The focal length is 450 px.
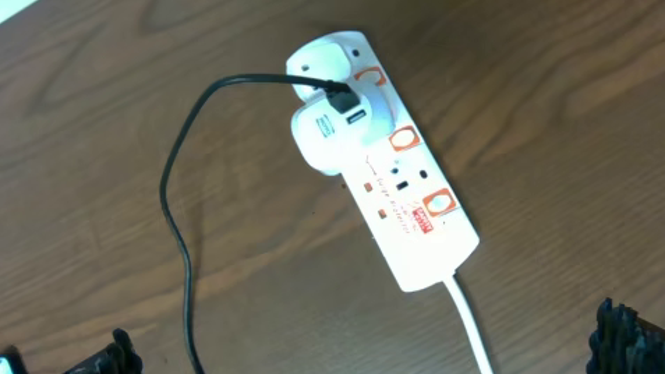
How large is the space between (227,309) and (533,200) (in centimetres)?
25.2

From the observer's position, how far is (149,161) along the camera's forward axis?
410 mm

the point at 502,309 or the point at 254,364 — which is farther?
the point at 254,364

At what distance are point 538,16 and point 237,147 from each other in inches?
10.40

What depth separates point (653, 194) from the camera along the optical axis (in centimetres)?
30.4

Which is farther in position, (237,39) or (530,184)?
(237,39)

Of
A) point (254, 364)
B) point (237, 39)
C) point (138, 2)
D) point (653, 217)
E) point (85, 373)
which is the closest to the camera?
point (85, 373)

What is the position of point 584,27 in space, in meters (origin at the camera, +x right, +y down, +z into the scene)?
(0.192, -0.121, 0.337)

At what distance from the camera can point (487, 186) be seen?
0.335 meters

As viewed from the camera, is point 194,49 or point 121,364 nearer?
point 121,364

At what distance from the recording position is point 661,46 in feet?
1.052

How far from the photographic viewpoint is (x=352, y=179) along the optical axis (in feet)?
1.098

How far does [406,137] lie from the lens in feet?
1.087

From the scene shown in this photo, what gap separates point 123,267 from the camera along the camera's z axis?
39.8cm

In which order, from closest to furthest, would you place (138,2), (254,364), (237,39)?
(254,364) < (237,39) < (138,2)

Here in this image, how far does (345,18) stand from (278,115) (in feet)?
0.325

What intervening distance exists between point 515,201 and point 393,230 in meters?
0.094

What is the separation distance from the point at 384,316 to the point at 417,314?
2.5 cm

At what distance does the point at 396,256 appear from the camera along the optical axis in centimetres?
31.8

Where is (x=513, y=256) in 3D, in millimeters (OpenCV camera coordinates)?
(132, 50, 321)

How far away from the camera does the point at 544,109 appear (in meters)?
0.334

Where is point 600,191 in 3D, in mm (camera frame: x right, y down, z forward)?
(192, 4, 314)

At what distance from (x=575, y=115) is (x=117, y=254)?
0.391 meters
